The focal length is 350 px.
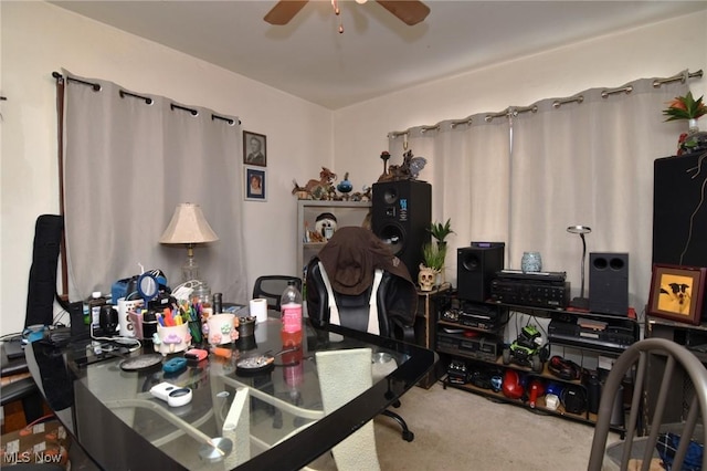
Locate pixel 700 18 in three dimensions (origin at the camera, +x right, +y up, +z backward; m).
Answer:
(2.09, 1.31, -2.11)

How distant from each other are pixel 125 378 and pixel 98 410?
0.23 m

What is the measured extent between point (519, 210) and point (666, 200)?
2.89ft

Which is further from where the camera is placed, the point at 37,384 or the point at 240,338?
the point at 240,338

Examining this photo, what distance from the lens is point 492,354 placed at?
99.0 inches

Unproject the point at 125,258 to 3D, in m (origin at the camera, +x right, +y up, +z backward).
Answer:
(-1.47, -0.15, -2.26)

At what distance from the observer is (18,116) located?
1.93m

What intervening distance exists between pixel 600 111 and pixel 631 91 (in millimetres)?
187

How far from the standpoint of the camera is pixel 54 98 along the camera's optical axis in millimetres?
2043

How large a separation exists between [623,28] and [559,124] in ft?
2.21

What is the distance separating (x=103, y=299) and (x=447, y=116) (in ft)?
9.24

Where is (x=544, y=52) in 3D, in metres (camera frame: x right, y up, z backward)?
(1.42, 1.37, -2.62)

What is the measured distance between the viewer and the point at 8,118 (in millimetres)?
1891

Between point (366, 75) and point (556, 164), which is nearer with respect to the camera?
point (556, 164)

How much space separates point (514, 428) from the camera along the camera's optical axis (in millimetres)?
2184

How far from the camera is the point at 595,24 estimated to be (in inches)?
89.4

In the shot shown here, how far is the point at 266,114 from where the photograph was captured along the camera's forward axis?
10.6 feet

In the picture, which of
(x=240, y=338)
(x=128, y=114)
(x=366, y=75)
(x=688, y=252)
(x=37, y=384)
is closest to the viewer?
(x=37, y=384)

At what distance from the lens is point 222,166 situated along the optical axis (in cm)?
277

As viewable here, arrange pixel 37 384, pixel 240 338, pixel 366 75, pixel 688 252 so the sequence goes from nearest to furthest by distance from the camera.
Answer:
pixel 37 384 < pixel 240 338 < pixel 688 252 < pixel 366 75

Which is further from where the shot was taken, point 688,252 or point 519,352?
point 519,352

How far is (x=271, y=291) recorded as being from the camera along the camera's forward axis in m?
2.94

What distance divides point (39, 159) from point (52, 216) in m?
0.33
